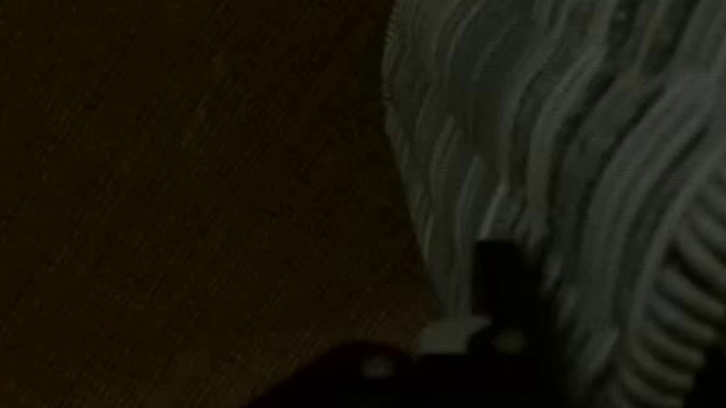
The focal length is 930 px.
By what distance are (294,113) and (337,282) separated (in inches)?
3.33

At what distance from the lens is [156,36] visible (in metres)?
0.42

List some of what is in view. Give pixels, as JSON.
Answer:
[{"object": "basket", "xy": [600, 39]}]

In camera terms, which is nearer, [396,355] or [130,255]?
[396,355]

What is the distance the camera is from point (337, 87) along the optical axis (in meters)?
0.43

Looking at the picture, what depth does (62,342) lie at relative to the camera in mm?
445

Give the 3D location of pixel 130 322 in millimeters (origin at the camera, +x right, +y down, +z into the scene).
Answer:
(-111, 57, 445)

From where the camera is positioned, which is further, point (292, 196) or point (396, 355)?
point (292, 196)

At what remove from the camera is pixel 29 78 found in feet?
1.37

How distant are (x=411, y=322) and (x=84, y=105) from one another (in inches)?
7.33

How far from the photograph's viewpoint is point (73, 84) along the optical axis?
42.1 cm

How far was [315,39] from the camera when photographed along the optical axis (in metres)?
0.43

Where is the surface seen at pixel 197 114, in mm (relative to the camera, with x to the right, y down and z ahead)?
(-76, -41, 428)

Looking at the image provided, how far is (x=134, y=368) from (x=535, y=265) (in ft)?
1.11

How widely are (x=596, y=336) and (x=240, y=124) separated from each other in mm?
323

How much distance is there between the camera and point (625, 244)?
0.12m

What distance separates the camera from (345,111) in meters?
0.43
